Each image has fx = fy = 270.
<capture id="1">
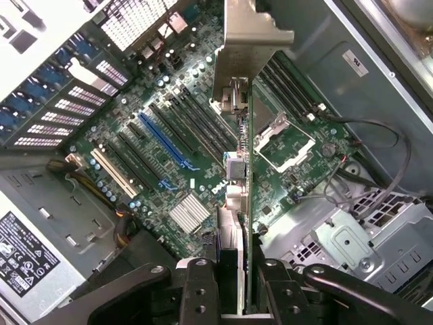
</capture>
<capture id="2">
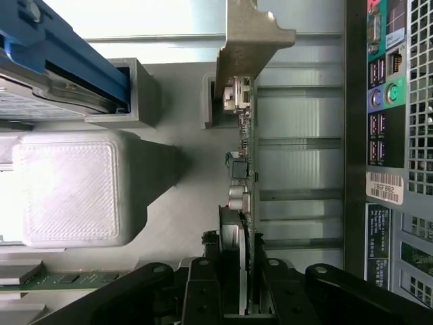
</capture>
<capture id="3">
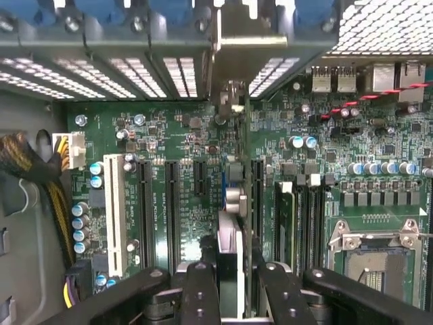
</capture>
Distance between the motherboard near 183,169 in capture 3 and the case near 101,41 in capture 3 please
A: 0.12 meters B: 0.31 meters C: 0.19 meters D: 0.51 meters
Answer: A
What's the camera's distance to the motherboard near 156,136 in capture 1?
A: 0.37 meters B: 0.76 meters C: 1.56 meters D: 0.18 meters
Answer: A
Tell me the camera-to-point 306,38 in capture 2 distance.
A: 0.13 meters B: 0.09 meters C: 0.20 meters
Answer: C
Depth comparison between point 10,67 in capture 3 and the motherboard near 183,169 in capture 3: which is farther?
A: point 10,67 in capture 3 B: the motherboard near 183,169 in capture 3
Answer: B
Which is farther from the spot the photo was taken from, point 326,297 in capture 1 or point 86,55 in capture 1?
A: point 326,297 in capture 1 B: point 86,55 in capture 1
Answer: B
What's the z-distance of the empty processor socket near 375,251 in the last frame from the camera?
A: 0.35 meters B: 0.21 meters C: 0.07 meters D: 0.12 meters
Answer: B
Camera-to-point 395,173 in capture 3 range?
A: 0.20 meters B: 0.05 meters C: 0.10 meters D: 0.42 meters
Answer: A
